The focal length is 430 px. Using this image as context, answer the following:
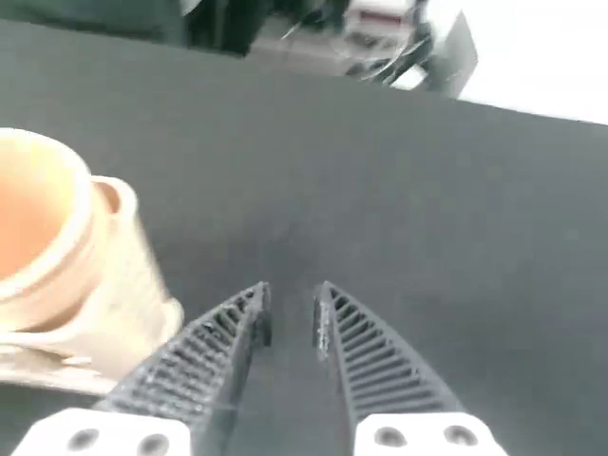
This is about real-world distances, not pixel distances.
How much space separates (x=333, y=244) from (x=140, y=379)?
26.5 centimetres

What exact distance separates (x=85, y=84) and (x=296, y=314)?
282mm

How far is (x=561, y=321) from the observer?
1.105ft

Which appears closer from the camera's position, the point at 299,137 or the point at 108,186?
the point at 108,186

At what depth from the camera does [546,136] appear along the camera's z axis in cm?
41.9

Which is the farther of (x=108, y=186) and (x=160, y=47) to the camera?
(x=160, y=47)

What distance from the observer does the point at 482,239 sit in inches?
14.24

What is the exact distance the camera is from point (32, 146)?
16.6 cm

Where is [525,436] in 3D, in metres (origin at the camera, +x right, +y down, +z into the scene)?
(0.157, 0.148, 0.298)

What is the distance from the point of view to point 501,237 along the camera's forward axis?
36.4cm

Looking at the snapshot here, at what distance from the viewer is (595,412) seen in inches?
12.15

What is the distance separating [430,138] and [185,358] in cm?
35.8

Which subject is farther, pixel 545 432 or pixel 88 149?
pixel 88 149

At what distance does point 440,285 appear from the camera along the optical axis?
13.40 inches

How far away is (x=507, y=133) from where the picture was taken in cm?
41.6

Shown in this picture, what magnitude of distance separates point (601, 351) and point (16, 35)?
576 mm

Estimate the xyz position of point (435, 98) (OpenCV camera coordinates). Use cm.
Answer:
(13.5, -12.2, 42.7)
